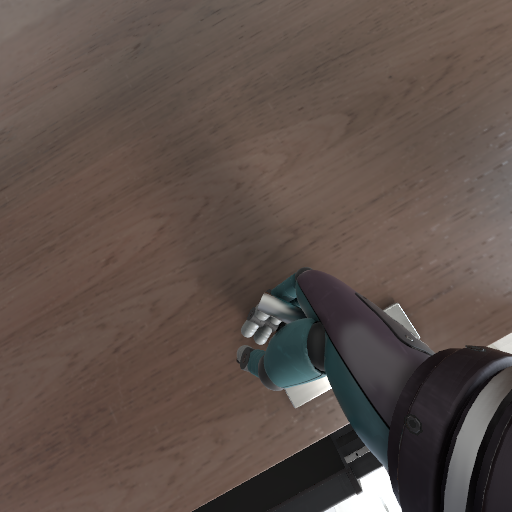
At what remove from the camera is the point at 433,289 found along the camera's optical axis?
7.78 inches

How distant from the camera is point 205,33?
0.239m

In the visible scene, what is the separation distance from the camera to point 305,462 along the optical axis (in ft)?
1.573

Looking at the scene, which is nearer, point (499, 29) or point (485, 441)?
point (485, 441)

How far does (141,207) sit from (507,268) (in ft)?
1.350

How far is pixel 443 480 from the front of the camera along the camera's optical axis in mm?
40

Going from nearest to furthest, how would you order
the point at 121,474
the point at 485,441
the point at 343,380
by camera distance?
the point at 485,441 → the point at 343,380 → the point at 121,474

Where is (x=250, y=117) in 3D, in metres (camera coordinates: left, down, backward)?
(0.007, -0.169, -0.226)

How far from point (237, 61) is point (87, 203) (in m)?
0.259

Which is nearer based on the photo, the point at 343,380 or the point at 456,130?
the point at 343,380

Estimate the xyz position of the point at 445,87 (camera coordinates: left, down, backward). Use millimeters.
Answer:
(-220, -195, -215)

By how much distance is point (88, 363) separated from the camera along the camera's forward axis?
21.4 cm

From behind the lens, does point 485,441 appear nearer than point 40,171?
Yes

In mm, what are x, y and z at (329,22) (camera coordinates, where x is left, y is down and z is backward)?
(-91, -290, -230)

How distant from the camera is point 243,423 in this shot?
0.651ft

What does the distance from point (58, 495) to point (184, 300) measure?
252 millimetres

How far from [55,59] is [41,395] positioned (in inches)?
16.88

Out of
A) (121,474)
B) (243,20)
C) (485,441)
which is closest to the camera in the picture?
(485,441)

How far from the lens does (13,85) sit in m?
0.251

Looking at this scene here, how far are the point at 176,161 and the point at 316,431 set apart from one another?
1.120 ft

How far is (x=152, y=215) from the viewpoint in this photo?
0.224m

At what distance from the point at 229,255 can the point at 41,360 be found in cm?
25.3

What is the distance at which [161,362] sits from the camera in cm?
20.9
